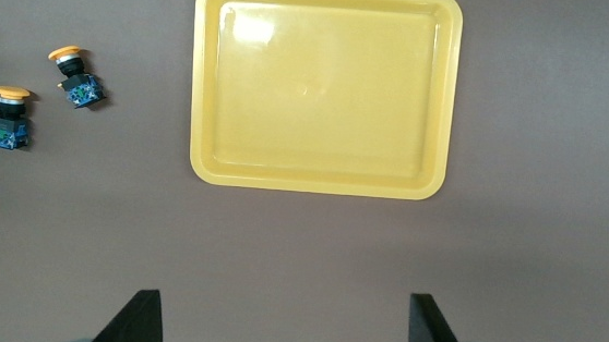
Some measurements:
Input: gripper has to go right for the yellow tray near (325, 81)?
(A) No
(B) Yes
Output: B
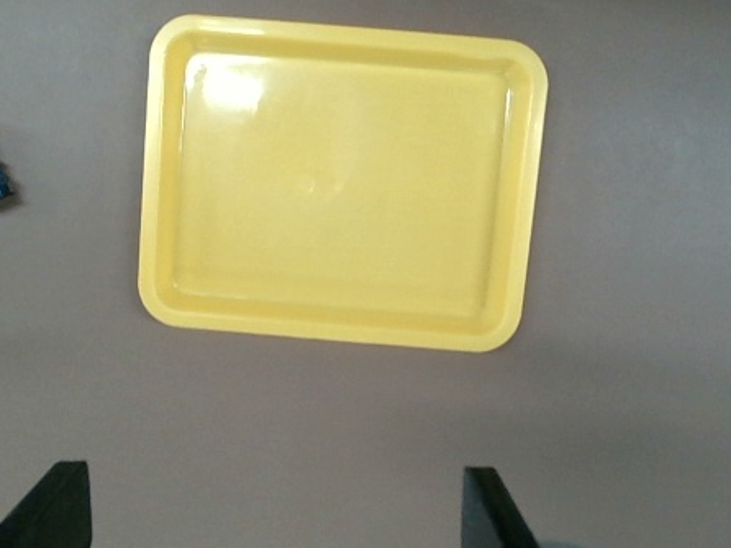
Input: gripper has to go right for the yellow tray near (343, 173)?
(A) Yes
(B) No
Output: A
